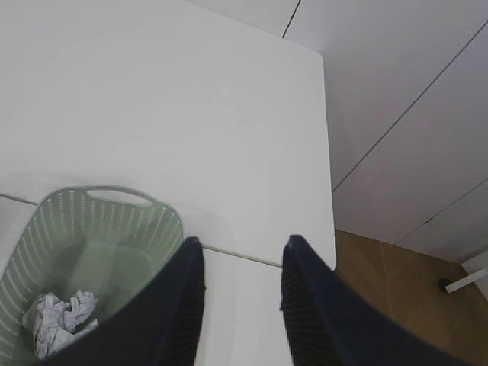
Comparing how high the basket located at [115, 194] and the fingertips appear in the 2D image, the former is higher.
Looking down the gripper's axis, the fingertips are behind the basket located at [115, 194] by 27 centimetres.
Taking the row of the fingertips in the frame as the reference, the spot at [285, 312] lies below it.
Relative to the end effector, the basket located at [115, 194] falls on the left.
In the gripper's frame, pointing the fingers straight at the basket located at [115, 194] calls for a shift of 14 centimetres to the left and 13 centimetres down.
